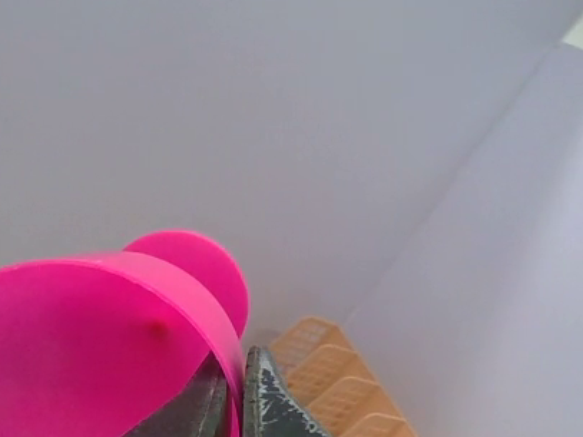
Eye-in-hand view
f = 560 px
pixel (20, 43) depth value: 0.619 m
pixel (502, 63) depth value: 0.990 m
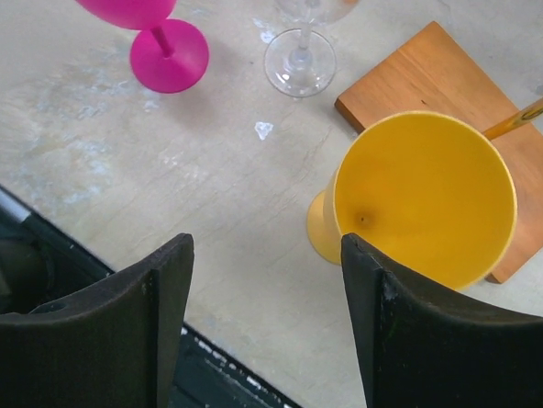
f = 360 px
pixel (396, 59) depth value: 0.322 m
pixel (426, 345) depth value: 0.070 m
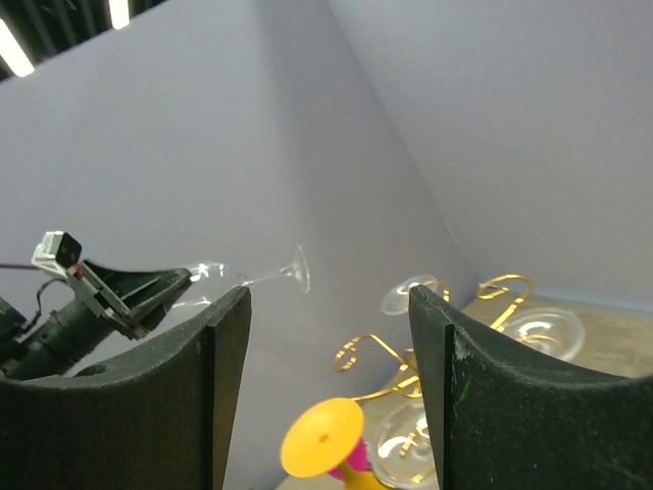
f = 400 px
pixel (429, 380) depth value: 0.120 m
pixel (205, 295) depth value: 0.516 m
